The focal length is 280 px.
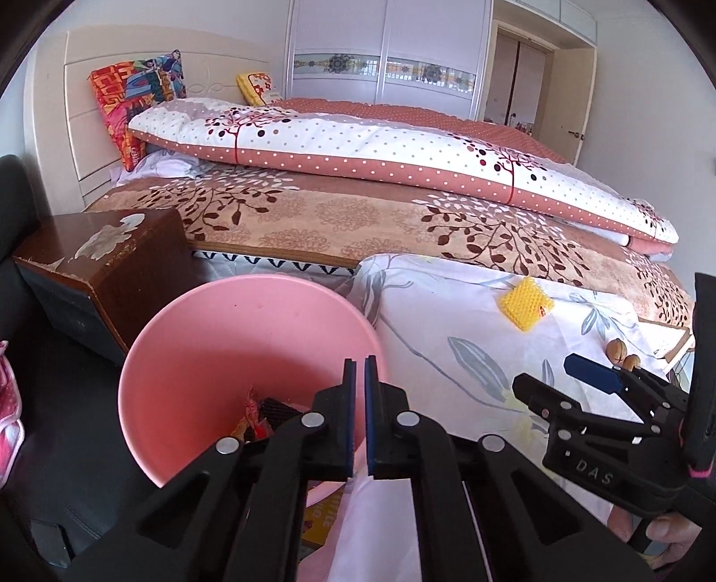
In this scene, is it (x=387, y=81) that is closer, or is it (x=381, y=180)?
(x=381, y=180)

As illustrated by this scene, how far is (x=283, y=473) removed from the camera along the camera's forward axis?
54mm

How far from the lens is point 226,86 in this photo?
1005 millimetres

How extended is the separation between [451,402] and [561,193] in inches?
23.02

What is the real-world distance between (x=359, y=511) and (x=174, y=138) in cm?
75.0

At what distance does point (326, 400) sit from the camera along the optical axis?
0.090 meters

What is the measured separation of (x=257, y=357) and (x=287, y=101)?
4.556 ft

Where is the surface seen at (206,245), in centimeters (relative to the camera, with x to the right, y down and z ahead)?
(-24.0, -7.9, 38.1)

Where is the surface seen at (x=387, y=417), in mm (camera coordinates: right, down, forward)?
(9, 39, 82)

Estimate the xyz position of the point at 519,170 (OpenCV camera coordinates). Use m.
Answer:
(0.355, -0.275, 0.490)

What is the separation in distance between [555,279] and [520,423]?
0.948ft

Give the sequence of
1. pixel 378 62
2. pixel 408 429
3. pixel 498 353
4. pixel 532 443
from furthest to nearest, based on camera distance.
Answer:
1. pixel 378 62
2. pixel 498 353
3. pixel 532 443
4. pixel 408 429

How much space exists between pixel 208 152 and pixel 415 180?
46.8 centimetres

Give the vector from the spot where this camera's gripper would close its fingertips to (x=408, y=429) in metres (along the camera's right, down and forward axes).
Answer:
(0.015, 0.004, -0.058)

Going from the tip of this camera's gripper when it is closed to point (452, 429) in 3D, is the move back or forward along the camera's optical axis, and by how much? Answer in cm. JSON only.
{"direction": "forward", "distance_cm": 6.7}

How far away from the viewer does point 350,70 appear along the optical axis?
5.999 ft

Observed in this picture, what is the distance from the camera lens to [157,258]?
289 mm

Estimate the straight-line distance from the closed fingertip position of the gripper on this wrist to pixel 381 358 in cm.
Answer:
7.6

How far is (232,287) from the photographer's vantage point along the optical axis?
0.861ft

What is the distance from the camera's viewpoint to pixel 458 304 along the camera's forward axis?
0.314 m

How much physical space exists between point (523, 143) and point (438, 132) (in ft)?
3.443

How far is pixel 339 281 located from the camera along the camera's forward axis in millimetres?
410

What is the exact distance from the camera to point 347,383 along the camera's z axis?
3.95 inches

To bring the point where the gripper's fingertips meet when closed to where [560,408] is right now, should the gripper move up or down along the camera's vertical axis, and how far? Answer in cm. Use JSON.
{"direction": "down", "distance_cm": 2.5}

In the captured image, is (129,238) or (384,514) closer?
(384,514)

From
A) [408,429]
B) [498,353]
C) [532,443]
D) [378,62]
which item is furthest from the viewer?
[378,62]

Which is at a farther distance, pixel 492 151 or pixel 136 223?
pixel 492 151
